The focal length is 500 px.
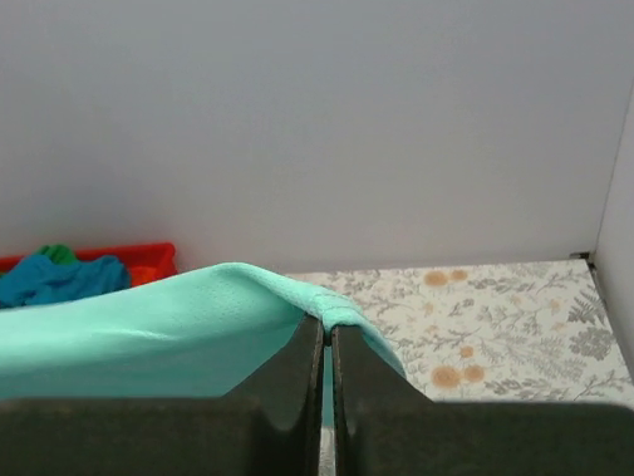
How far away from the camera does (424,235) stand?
0.851m

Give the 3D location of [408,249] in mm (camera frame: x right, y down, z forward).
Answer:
(164, 20, 876)

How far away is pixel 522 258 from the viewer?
85.6cm

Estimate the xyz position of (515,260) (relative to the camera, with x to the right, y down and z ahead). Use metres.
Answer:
(0.352, 0.040, 0.861)

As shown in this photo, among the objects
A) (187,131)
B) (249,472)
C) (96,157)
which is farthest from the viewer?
(96,157)

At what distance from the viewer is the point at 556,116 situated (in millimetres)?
689

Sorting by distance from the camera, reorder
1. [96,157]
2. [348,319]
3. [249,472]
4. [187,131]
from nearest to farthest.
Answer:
1. [249,472]
2. [348,319]
3. [187,131]
4. [96,157]

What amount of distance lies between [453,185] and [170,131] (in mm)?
461

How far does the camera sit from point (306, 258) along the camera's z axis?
3.034ft

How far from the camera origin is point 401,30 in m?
0.649

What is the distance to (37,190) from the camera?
91.1 centimetres

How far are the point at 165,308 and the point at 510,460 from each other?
0.138m

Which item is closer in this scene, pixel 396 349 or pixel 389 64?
pixel 389 64

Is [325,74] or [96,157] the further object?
[96,157]

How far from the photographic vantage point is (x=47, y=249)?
96.1 cm

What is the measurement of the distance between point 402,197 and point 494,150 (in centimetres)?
16.1

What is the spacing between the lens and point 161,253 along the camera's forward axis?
947 mm

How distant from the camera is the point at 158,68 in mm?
733

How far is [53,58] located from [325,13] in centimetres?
41.5

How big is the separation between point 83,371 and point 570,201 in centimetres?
78.8

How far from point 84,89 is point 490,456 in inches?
33.95

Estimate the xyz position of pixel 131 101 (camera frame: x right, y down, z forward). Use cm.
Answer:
(-28.7, -21.1, 77.3)

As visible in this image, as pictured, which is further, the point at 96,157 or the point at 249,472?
the point at 96,157
